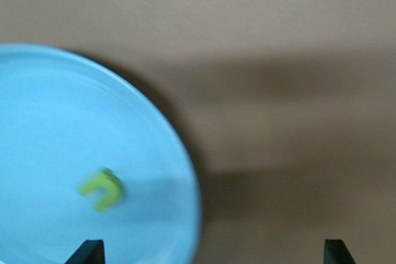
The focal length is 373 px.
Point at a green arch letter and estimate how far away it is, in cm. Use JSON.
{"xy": [105, 186], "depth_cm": 24.5}
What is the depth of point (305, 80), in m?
0.236
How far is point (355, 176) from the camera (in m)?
0.249
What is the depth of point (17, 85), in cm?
23.2
